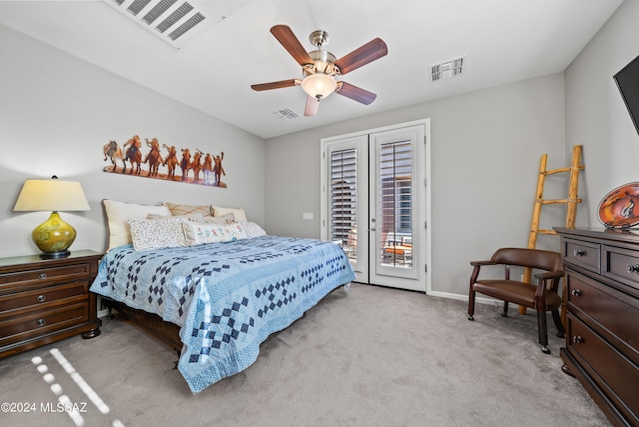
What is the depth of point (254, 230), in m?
3.54
